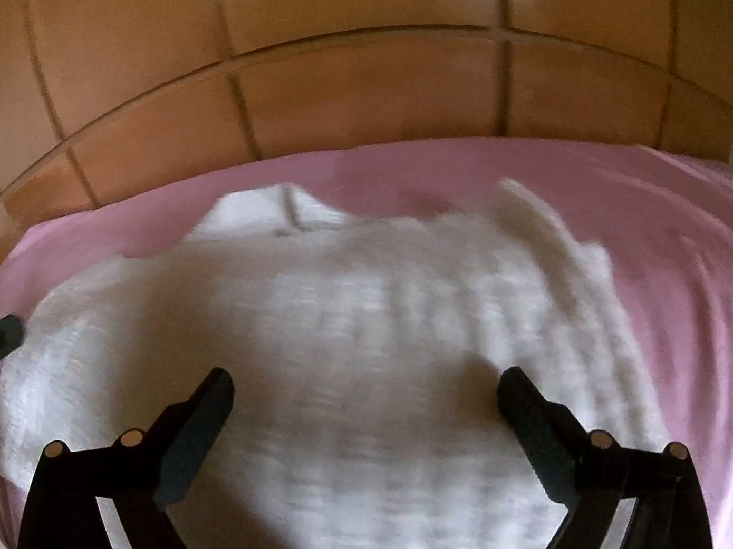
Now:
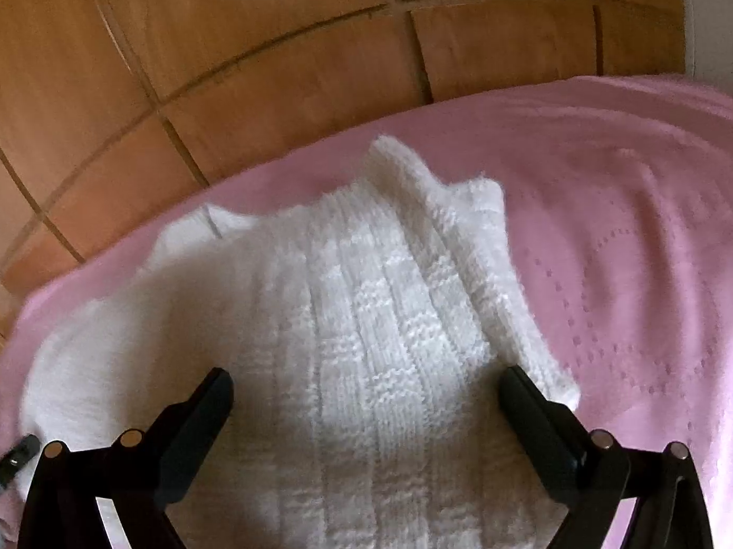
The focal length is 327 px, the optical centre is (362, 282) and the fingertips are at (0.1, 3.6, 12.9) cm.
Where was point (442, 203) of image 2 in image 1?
[583, 260]
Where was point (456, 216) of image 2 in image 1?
[596, 275]
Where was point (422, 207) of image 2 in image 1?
[564, 258]
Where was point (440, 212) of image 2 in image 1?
[584, 267]
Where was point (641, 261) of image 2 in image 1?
[695, 348]
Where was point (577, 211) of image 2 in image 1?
[652, 291]
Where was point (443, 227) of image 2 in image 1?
[589, 280]
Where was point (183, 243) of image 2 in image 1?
[245, 218]
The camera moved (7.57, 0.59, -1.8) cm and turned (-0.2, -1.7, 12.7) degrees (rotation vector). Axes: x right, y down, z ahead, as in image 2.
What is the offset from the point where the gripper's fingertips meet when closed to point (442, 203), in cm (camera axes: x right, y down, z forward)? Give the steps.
Match in image 1: (583, 260)
Lens distortion: too large to triangulate
Depth ≈ 15.6 cm
Right of the camera ≈ 4.0 cm
Down from the camera ≈ -3.9 cm
From the fingertips = (right, down, depth) − fingertips = (4.0, -3.9, 15.6) − (0.1, 3.6, 12.9) = (3.9, -7.5, 2.7) cm
Between the fingers? no
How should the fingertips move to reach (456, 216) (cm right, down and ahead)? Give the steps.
Match in image 1: (596, 275)
Lens distortion: too large to triangulate
Depth ≈ 15.0 cm
Right of the camera ≈ 4.5 cm
Down from the camera ≈ -3.2 cm
From the fingertips = (right, down, depth) − fingertips = (4.5, -3.2, 15.0) − (0.1, 3.6, 12.9) = (4.4, -6.8, 2.1) cm
Between the fingers? no
